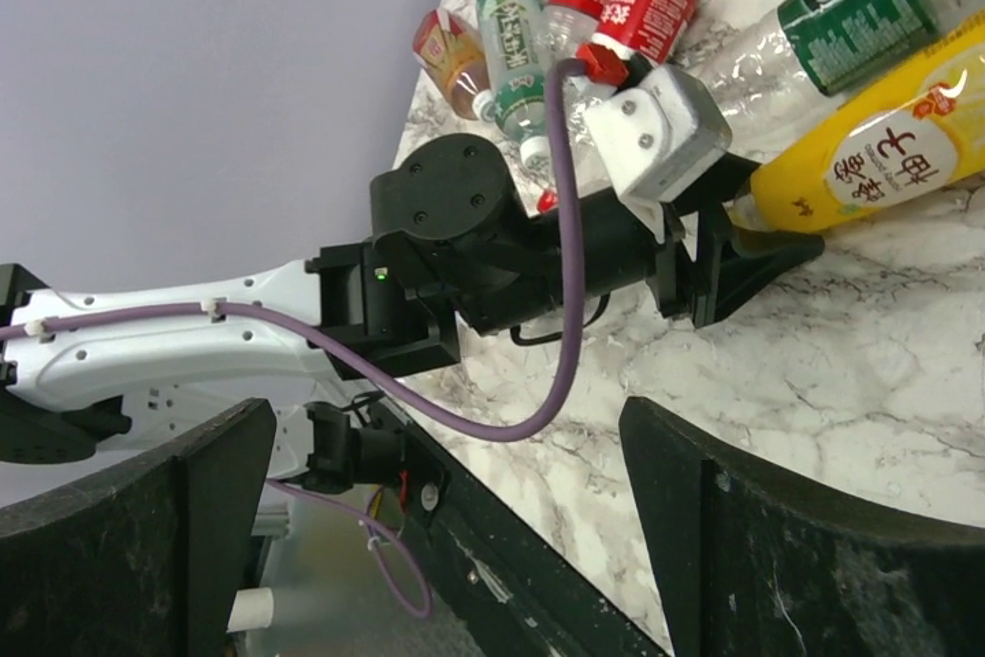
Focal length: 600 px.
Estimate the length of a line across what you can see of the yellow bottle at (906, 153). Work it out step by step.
Real size ≈ 5.8 cm
Edge pixels: (877, 82), (923, 193)
Size in the image = √((923 - 877)² + (193 - 82)²) = 120 px
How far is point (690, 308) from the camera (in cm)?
34.0
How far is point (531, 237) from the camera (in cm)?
29.2
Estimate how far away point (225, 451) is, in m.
0.119
